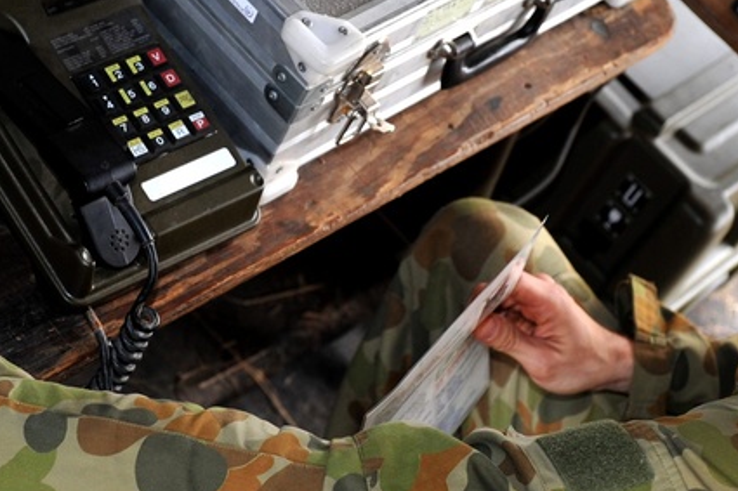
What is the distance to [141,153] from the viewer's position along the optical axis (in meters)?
1.27

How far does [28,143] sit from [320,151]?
33 cm

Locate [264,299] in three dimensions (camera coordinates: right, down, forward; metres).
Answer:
(-0.17, 0.09, 2.37)

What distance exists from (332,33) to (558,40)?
0.48 m

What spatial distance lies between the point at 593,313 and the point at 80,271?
69cm

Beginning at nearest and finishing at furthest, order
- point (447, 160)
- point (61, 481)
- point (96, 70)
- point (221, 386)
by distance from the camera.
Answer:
point (61, 481) < point (96, 70) < point (447, 160) < point (221, 386)

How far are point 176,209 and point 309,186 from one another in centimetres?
22

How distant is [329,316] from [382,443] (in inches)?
51.4

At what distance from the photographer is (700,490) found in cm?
110

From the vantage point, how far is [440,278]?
5.65ft

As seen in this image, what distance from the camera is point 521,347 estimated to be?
5.27ft

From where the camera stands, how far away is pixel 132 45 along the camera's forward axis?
131 cm

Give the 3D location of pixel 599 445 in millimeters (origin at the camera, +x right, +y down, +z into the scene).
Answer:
(175, 151, 1115)

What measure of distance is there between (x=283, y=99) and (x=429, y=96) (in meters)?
0.28

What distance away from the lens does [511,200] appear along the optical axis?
2326 millimetres

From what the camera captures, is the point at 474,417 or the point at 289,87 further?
the point at 474,417

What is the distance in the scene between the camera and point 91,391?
1.12m

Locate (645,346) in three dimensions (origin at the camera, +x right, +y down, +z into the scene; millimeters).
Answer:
(305, 111, 1620)

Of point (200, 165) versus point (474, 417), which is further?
point (474, 417)

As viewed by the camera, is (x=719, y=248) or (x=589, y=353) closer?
(x=589, y=353)

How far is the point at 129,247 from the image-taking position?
1.23m

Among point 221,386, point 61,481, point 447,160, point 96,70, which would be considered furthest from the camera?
point 221,386

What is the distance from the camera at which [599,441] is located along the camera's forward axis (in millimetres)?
1119
